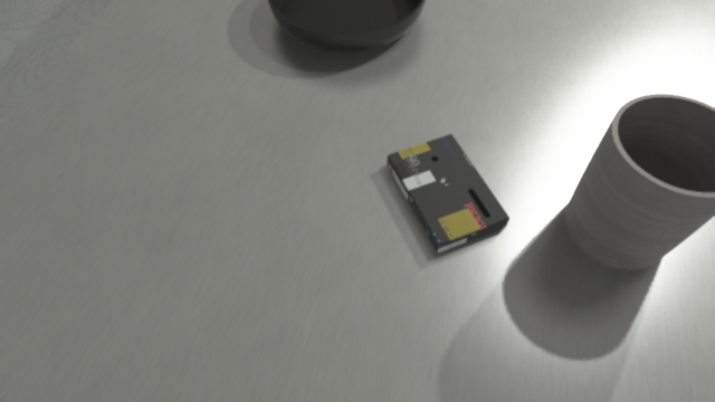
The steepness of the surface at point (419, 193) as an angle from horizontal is 1 degree.
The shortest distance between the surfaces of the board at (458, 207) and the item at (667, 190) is 3.6 cm.
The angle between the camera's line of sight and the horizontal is 56 degrees.
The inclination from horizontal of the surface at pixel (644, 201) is 89 degrees.
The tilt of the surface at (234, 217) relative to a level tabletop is 0 degrees.
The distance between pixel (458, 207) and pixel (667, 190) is 11.1 cm.
